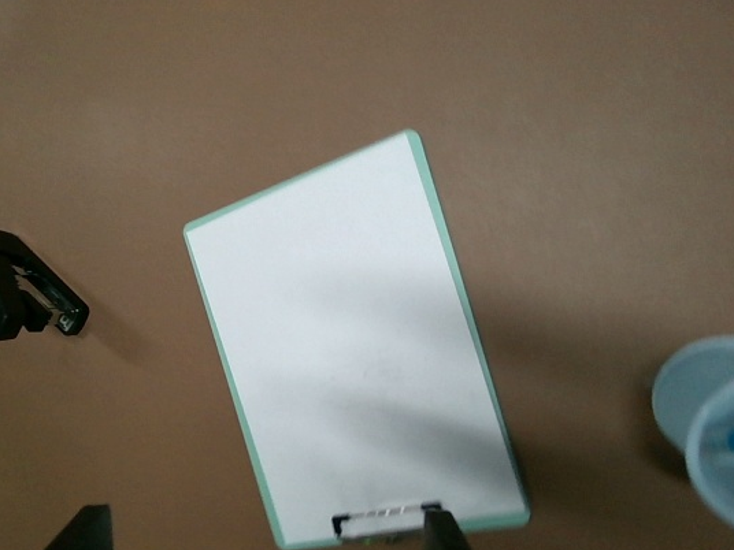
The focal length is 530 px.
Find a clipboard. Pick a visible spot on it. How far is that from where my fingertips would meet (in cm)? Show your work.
Where the fingertips would meet: at (272, 522), depth ≈ 16.4 cm
Clipboard: at (329, 278), depth ≈ 43.4 cm
Ahead = object depth - fingertip depth = 43.4 - 16.4 = 27.0 cm
Right of the fingertips ≈ 2.9 cm
Down from the fingertips ≈ -10.1 cm
Distance = sqrt(ahead^2 + right^2 + down^2) = sqrt(27.0^2 + 2.9^2 + (-10.1)^2) = 29.0 cm
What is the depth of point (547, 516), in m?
0.392
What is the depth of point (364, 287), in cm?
42.3
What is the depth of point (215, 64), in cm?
45.1
